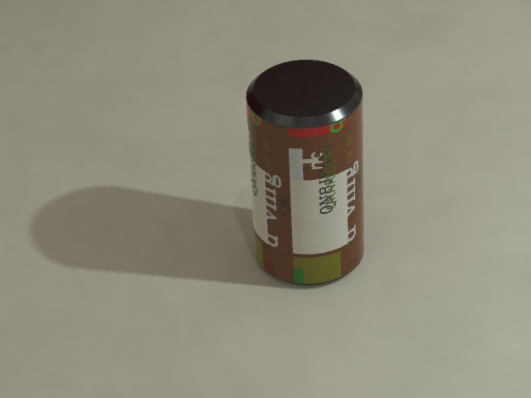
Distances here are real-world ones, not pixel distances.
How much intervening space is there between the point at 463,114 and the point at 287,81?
0.215m

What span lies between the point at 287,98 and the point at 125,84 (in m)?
0.262

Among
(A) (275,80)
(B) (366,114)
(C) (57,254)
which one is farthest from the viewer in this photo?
(B) (366,114)

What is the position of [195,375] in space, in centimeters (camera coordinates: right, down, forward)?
(-3.9, 9.9, 104.2)

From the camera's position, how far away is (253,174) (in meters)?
1.071

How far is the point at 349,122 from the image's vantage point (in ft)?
3.402

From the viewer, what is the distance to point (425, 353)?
1.049 meters

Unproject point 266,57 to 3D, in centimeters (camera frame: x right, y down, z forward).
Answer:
(0.1, -9.9, 129.7)

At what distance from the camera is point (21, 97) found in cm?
127.0

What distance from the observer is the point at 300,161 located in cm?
103.9

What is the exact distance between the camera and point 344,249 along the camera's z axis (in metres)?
1.088

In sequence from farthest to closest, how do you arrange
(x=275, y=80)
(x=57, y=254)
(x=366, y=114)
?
1. (x=366, y=114)
2. (x=57, y=254)
3. (x=275, y=80)

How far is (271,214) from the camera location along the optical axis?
1.072 metres

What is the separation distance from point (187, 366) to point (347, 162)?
147 millimetres

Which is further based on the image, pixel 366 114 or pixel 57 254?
pixel 366 114

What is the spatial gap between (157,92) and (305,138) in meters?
0.260

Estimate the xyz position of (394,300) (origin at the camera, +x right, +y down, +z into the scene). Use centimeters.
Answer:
(7.6, 6.0, 108.6)

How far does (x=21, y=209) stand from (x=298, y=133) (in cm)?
22.7

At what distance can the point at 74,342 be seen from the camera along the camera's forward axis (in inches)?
42.07

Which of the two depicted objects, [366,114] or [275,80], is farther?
[366,114]

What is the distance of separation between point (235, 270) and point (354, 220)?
0.082 metres

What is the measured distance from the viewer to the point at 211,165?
3.934 feet
